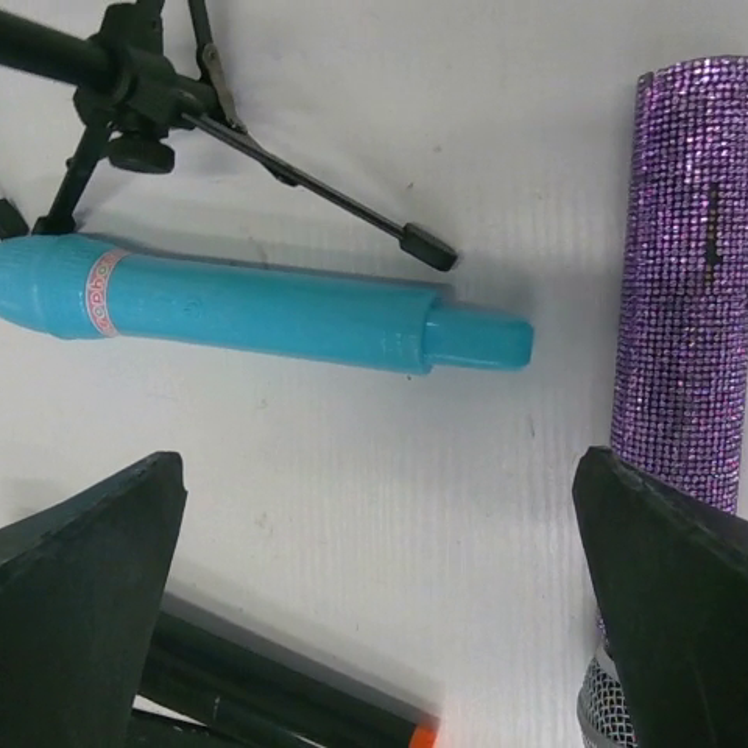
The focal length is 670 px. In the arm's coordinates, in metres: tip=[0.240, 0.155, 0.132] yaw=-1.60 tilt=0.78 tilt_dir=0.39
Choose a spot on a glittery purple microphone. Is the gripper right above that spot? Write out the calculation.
Glittery purple microphone: at (702, 100)
Going straight down, the gripper lands at: (497, 373)
Gap right in the picture ~ 0.063 m
Gap up in the picture ~ 0.087 m
Picture right, in the arm's axes = (cos(yaw), sin(yaw)) = (cos(-1.60), sin(-1.60)) = (-0.029, -1.000)
Picture up, in the arm's axes = (-sin(yaw), cos(yaw)) = (1.000, -0.029)
Move = gap right * picture right + gap up * picture up = 0.063 * (-0.029, -1.000) + 0.087 * (1.000, -0.029) = (0.085, -0.066) m
Target = tip + move = (0.240, 0.155) + (0.085, -0.066) = (0.325, 0.089) m
Distance to move = sqrt(0.085**2 + (-0.066)**2) = 0.108 m
Lined up (within 0.02 m)? 0.108 >= 0.02, so no
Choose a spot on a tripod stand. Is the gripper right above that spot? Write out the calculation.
Tripod stand: at (137, 102)
Going straight down, the gripper lands at: (497, 373)
Gap right in the picture ~ -0.102 m
Gap up in the picture ~ 0.093 m
Picture right, in the arm's axes = (cos(yaw), sin(yaw)) = (cos(-1.60), sin(-1.60)) = (-0.029, -1.000)
Picture up, in the arm's axes = (-sin(yaw), cos(yaw)) = (1.000, -0.029)
Move = gap right * picture right + gap up * picture up = -0.102 * (-0.029, -1.000) + 0.093 * (1.000, -0.029) = (0.096, 0.099) m
Target = tip + move = (0.240, 0.155) + (0.096, 0.099) = (0.336, 0.254) m
Distance to move = sqrt(0.096**2 + 0.099**2) = 0.138 m
Lined up (within 0.02 m)? 0.138 >= 0.02, so no
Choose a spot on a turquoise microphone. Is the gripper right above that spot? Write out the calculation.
Turquoise microphone: at (69, 287)
Going straight down, the gripper lands at: (497, 373)
Gap right in the picture ~ -0.166 m
Gap up in the picture ~ 0.032 m
Picture right, in the arm's axes = (cos(yaw), sin(yaw)) = (cos(-1.60), sin(-1.60)) = (-0.029, -1.000)
Picture up, in the arm's axes = (-sin(yaw), cos(yaw)) = (1.000, -0.029)
Move = gap right * picture right + gap up * picture up = -0.166 * (-0.029, -1.000) + 0.032 * (1.000, -0.029) = (0.037, 0.165) m
Target = tip + move = (0.240, 0.155) + (0.037, 0.165) = (0.277, 0.320) m
Distance to move = sqrt(0.037**2 + 0.165**2) = 0.169 m
Lined up (within 0.02 m)? 0.169 >= 0.02, so no
